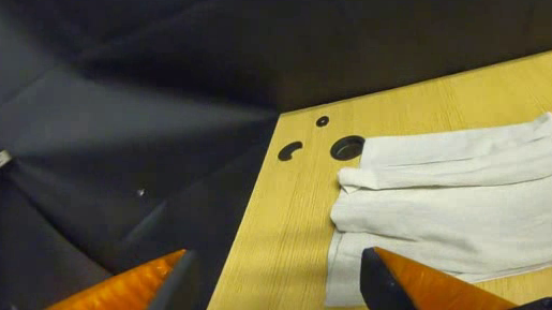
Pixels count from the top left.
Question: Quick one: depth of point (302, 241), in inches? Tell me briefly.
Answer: Point (302, 241) has a depth from the camera of 15.5 in.

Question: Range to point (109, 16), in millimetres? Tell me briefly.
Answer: From where the picture was taken, point (109, 16) is about 404 mm away.

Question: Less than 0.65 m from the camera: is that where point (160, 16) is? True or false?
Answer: True

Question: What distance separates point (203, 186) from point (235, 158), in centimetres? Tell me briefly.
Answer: The segment joining point (203, 186) and point (235, 158) has a length of 8.8 cm.

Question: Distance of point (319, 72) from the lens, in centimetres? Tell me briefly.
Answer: Point (319, 72) sits 50.4 cm from the camera.

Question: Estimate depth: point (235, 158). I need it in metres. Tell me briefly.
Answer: Point (235, 158) has a depth from the camera of 0.639 m.

